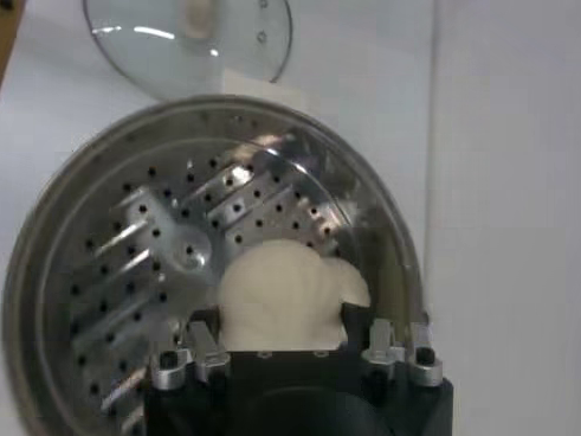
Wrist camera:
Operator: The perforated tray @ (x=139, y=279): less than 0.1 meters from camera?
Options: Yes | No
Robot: No
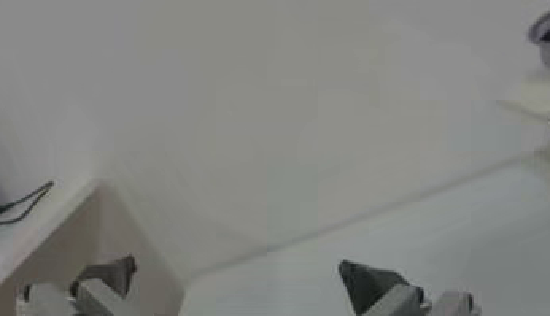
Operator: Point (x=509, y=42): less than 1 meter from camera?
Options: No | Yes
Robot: Yes
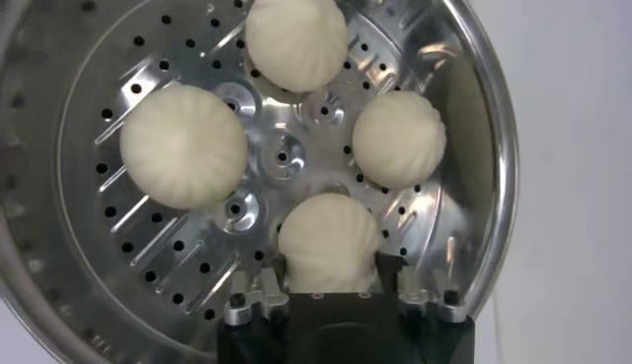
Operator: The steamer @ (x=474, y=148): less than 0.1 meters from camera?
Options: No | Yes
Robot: No
